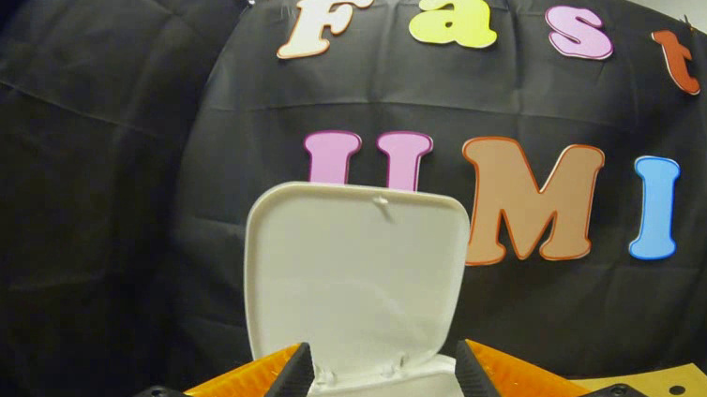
> Quick one: the spot at pixel (x=605, y=47) or the spot at pixel (x=252, y=374), which is farther out from the camera?
A. the spot at pixel (x=605, y=47)
B. the spot at pixel (x=252, y=374)
A
> Camera distance of the spot at pixel (x=513, y=270)?
A. 9.7 centimeters
B. 30.1 centimeters
C. 53.0 centimeters
D. 17.1 centimeters
C
> Between the spot at pixel (x=195, y=156) and the spot at pixel (x=252, y=374), what's the distance?
A. 82.1 centimeters
B. 139.2 centimeters
A
> Work out how far the spot at pixel (x=258, y=6) is from the camera's viewpoint.
A. 83.9 centimeters
B. 41.8 centimeters
A
> How far does the camera sit from the spot at pixel (x=472, y=329)?
A. 55.6 centimeters
B. 26.6 centimeters
C. 38.5 centimeters
A
> Say the depth of the spot at pixel (x=368, y=132).
A. 20.1 centimeters
B. 29.7 centimeters
C. 43.8 centimeters
D. 64.6 centimeters
D
> How far is the spot at pixel (x=195, y=156) from where the picture was taken?
A. 52.8 centimeters
B. 77.3 centimeters
B
